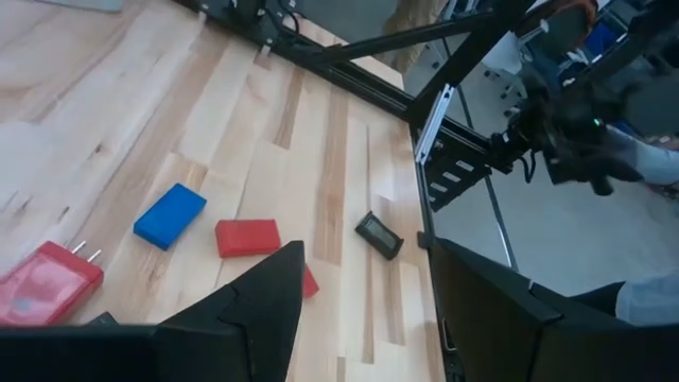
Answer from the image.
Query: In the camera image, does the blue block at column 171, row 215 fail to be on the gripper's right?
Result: yes
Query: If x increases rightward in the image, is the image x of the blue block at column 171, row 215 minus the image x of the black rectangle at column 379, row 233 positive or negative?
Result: negative
